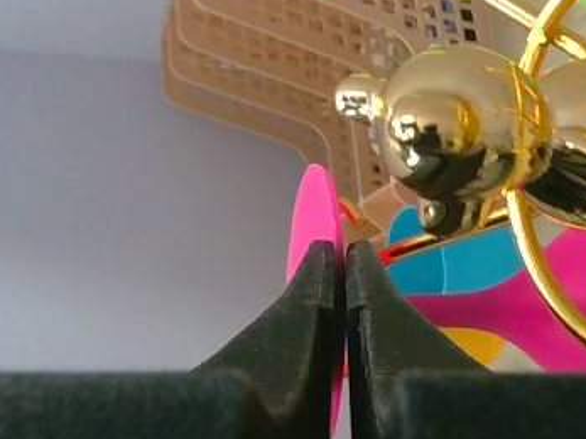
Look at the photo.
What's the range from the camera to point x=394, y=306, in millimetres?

Around 104 millimetres.

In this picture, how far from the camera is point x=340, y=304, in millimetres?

Around 111 millimetres.

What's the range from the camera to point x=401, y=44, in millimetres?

Around 678 millimetres.

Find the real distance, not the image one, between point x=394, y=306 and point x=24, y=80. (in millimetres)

Around 856 millimetres.

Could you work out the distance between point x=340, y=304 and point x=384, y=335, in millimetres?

Around 20 millimetres.

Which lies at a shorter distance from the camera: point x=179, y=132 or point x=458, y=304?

Point x=458, y=304.

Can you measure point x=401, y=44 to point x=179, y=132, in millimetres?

Around 352 millimetres.

